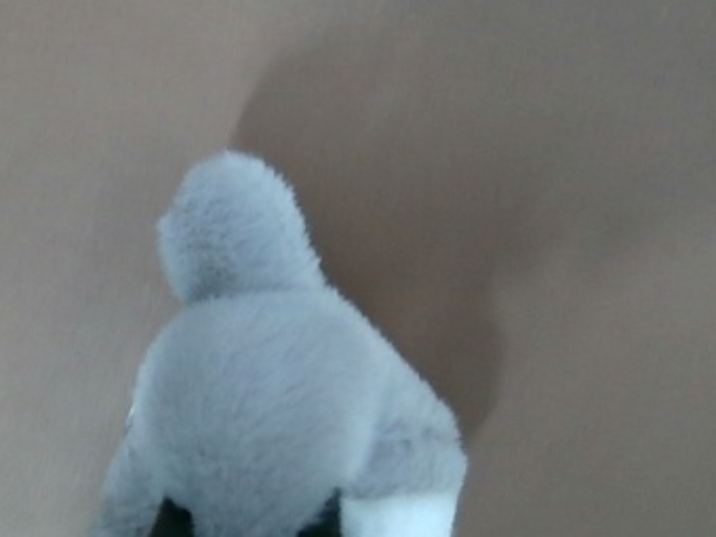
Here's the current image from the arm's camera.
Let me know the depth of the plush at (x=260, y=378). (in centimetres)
13.8 centimetres.
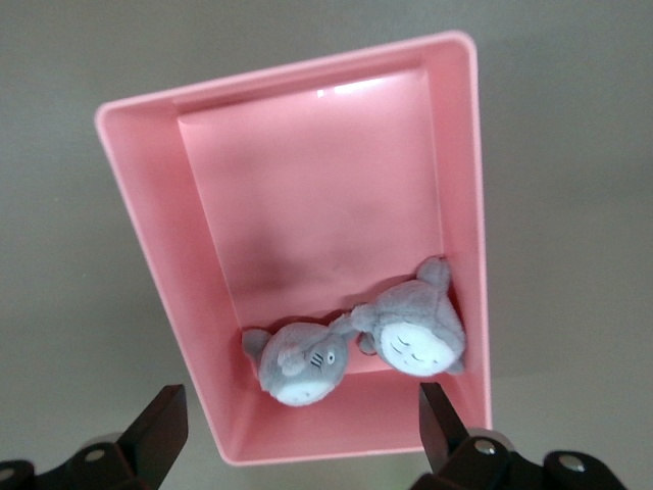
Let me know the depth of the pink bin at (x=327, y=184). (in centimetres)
35.9 centimetres.
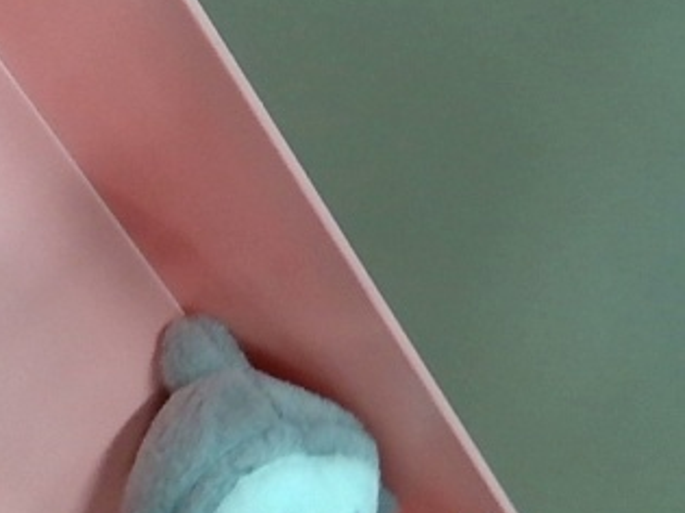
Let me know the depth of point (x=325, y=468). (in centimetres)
27.6 centimetres.
